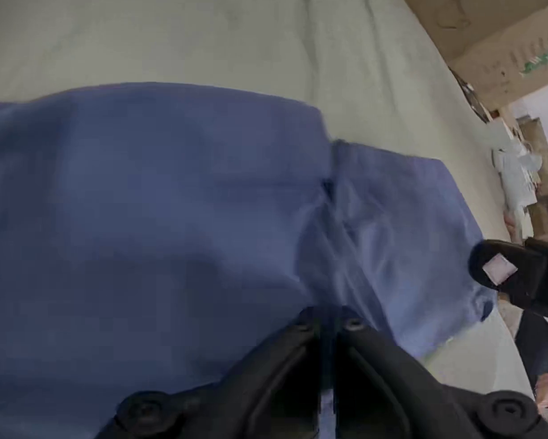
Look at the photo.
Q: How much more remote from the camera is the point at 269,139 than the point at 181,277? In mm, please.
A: 29
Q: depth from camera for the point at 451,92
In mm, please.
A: 430
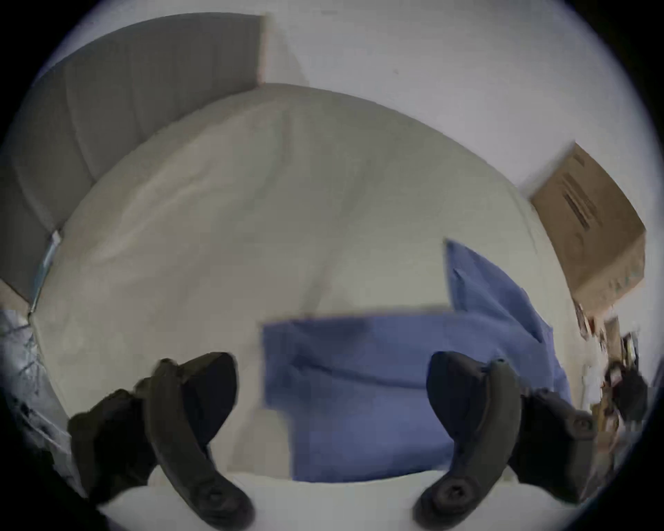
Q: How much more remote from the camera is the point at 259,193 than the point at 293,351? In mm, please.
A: 80
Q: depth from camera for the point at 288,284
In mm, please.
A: 178
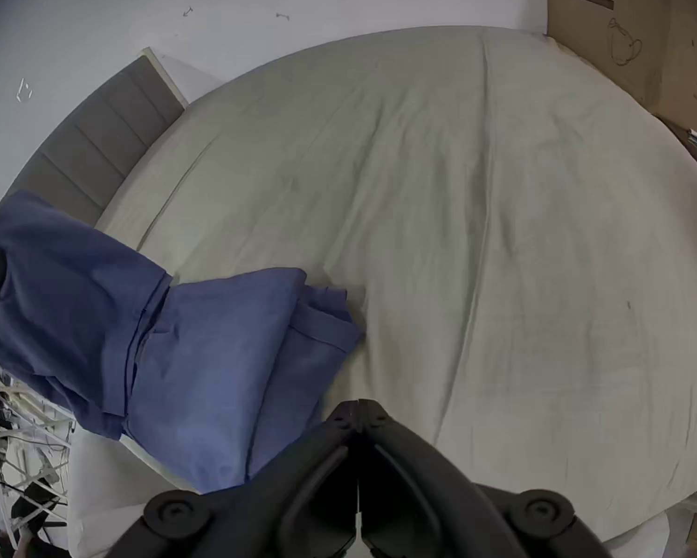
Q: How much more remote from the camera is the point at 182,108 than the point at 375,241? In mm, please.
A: 678
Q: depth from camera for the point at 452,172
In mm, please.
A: 226
